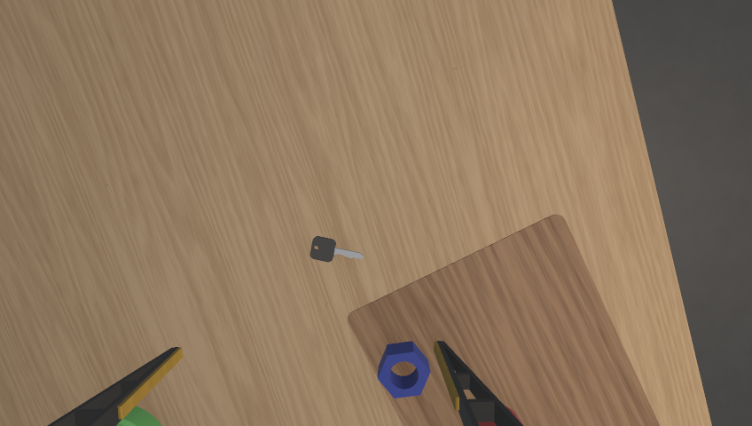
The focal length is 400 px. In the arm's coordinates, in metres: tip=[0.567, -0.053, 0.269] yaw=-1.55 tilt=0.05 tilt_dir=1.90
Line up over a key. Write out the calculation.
Key: pixel (329, 250)
Where the gripper would land: (350, 248)
Gap right in the image: about -0.018 m
Gap up in the image: about -0.002 m
Image right, in the arm's axes = (cos(yaw), sin(yaw)) = (cos(-1.55), sin(-1.55)) = (0.021, -1.000)
Image up, in the arm's axes = (-sin(yaw), cos(yaw)) = (1.000, 0.021)
Move = gap right * image right + gap up * image up = -0.018 * (0.021, -1.000) + (-0.002) * (1.000, 0.021) = (-0.002, 0.018) m
Target = tip + move = (0.567, -0.053) + (-0.002, 0.018) = (0.565, -0.035) m
Length of the move = sqrt((-0.002)^2 + 0.018^2) = 0.018 m
Lined up before the move (within 0.02 m)? 0.018 < 0.02, so yes
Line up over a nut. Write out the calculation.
Nut: pixel (405, 382)
Where the gripper would land: (350, 248)
Gap right in the image: about 0.046 m
Gap up in the image: about -0.115 m
Image right, in the arm's axes = (cos(yaw), sin(yaw)) = (cos(-1.55), sin(-1.55)) = (0.021, -1.000)
Image up, in the arm's axes = (-sin(yaw), cos(yaw)) = (1.000, 0.021)
Move = gap right * image right + gap up * image up = 0.046 * (0.021, -1.000) + (-0.115) * (1.000, 0.021) = (-0.114, -0.048) m
Target = tip + move = (0.567, -0.053) + (-0.114, -0.048) = (0.453, -0.101) m
Length of the move = sqrt((-0.114)^2 + (-0.048)^2) = 0.124 m
Lined up before the move (within 0.02 m)? 0.124 >= 0.02, so no
